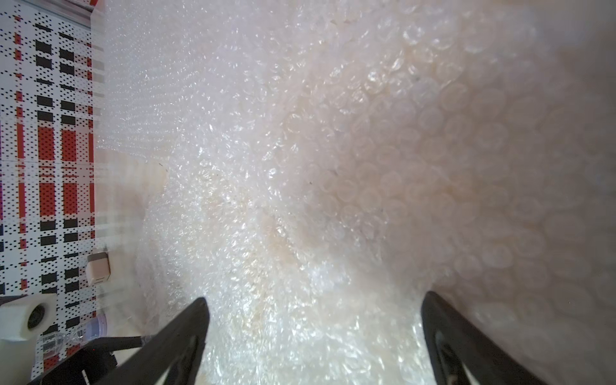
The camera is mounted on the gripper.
**Estimate how far from the lens the bubble wrap sheet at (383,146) is.**
about 11 cm

**Left/right offset of the bubble wrap sheet with respect to the end effector?**
4 cm to the right

